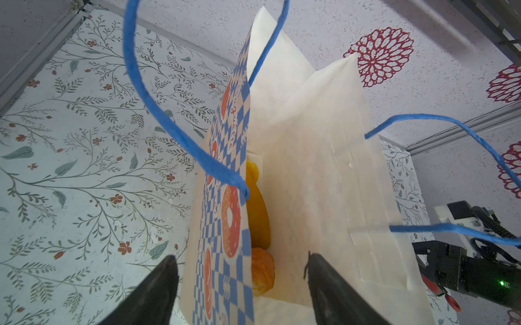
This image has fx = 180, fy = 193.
### Does aligning the hand with the paper bag at column 299, row 120 involve moving right?
Yes

### Range to the paper bag at column 299, row 120? Give it in centimetres.
27.7 centimeters

